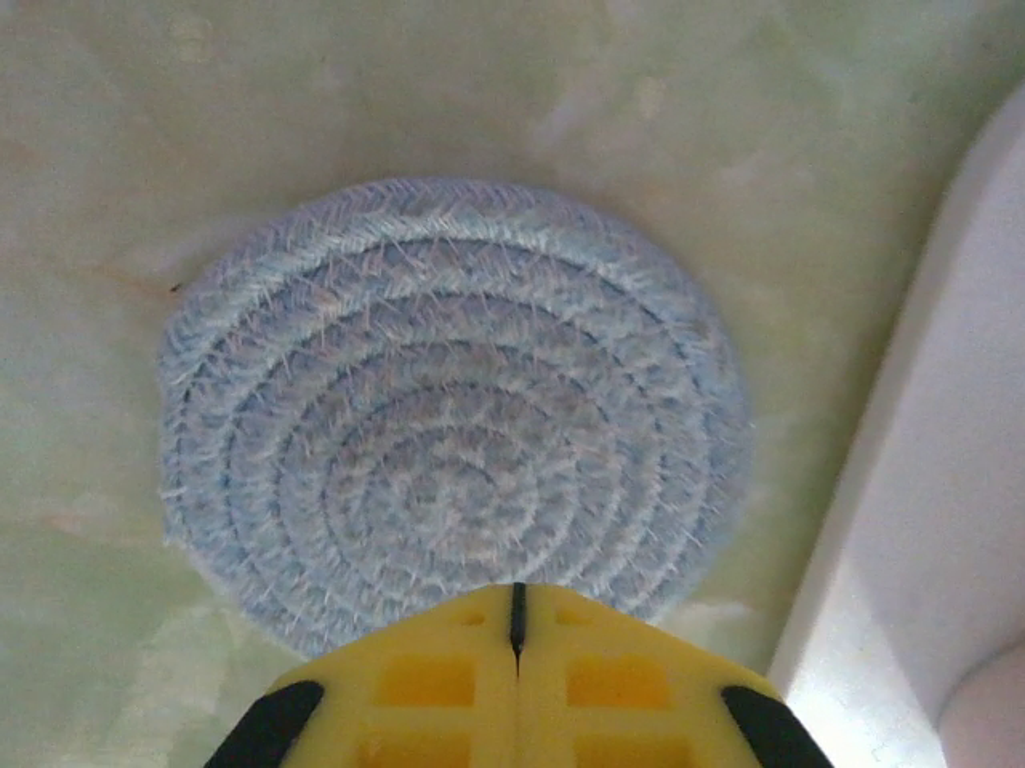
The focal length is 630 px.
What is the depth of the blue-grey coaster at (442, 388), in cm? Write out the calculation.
True size ≈ 10.3 cm
Edges: (163, 438), (739, 376)
Size in the image = sqrt((739 - 163)^2 + (438 - 376)^2) = 579 px
Distance = focal length * true size / size in the image = 630 * 10.3 / 579 = 11.2 cm
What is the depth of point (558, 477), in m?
0.121
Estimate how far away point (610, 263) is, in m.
0.103
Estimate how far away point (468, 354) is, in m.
0.108
